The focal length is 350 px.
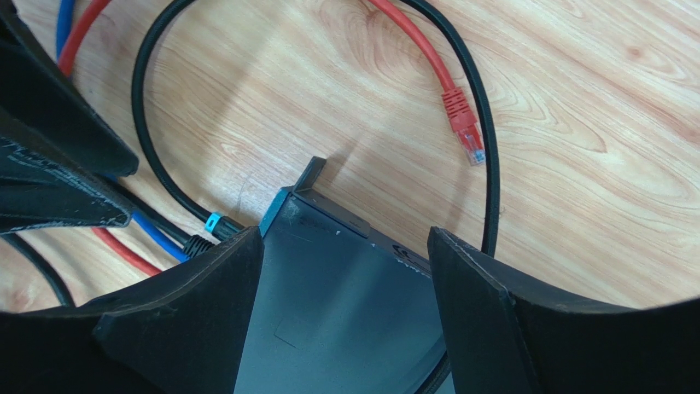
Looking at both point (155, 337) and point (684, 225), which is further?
point (684, 225)

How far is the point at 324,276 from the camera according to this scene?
0.162m

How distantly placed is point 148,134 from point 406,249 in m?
0.155

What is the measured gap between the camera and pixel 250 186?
20.7 cm

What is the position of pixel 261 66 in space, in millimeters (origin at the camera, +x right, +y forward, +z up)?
(-48, 203, 75)

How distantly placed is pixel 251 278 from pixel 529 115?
16.8cm

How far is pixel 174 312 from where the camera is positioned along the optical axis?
7.6 centimetres

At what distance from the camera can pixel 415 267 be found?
162 mm

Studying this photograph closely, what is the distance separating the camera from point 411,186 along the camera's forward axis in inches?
7.91

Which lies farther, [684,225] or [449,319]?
[684,225]

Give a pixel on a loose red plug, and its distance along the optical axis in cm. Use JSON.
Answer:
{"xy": [461, 123], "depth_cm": 18.8}

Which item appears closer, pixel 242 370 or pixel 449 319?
pixel 449 319

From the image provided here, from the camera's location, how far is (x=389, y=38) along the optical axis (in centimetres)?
19.7

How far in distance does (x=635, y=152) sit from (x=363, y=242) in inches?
6.31

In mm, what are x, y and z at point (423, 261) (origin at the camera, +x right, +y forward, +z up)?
(40, 182, -34)

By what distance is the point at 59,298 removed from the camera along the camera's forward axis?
20.8 cm

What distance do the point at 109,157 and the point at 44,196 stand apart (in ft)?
0.147

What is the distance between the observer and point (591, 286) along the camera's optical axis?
0.646 ft
